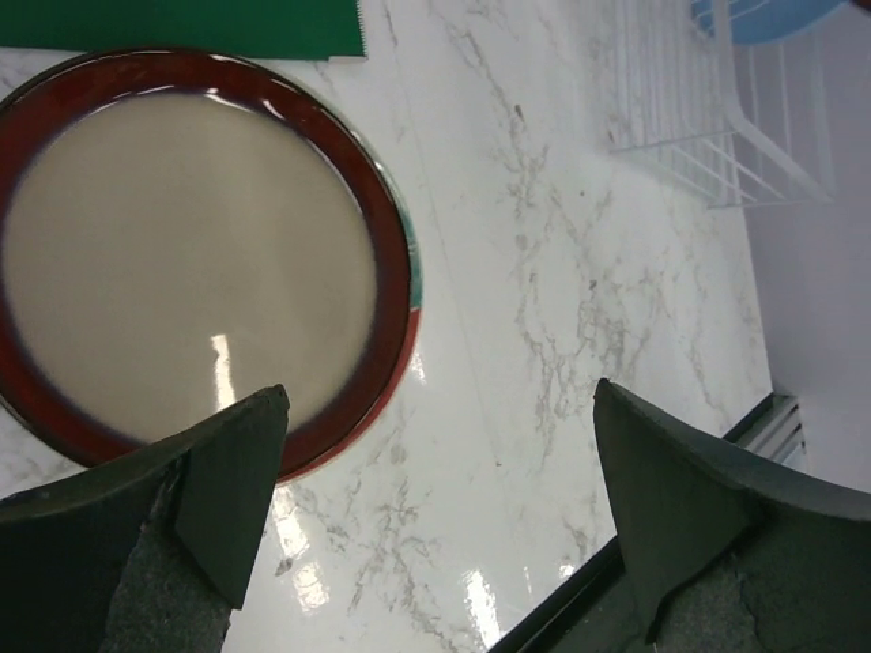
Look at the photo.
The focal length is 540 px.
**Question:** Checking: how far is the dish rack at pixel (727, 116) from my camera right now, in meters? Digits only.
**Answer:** 0.387

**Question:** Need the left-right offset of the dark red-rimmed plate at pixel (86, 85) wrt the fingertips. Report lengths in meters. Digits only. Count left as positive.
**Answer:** 0.142

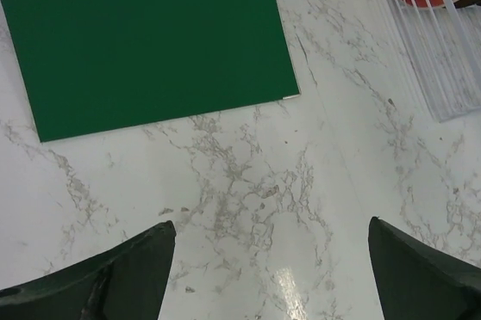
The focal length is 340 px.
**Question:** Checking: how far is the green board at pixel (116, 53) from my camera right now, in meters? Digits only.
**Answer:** 0.392

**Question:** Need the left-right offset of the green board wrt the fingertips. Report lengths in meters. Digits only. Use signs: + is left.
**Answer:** 0.181

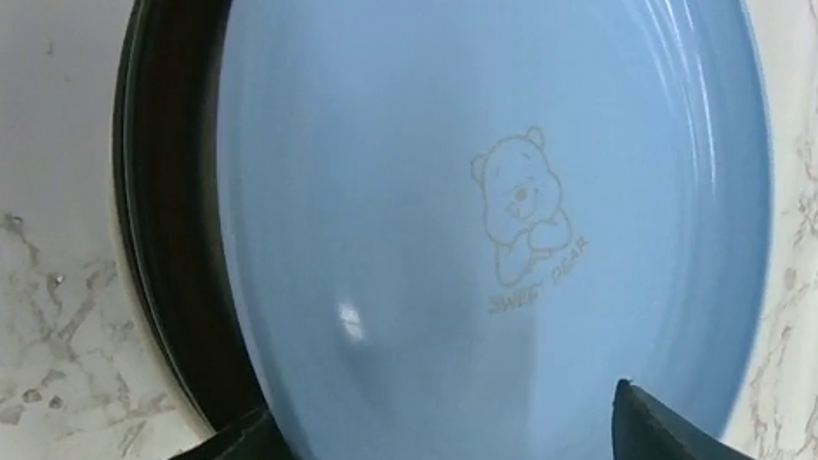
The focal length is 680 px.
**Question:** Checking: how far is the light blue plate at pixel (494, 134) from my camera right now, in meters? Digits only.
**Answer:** 0.170

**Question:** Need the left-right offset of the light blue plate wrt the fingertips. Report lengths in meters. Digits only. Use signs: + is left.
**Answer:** -0.009

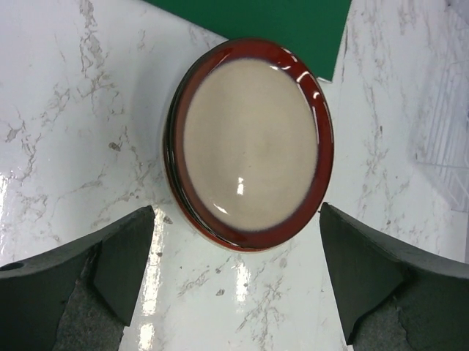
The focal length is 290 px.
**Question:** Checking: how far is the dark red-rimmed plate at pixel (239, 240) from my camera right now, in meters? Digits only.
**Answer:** 0.271

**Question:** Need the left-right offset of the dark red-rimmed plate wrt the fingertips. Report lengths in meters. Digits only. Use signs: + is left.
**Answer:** -0.003

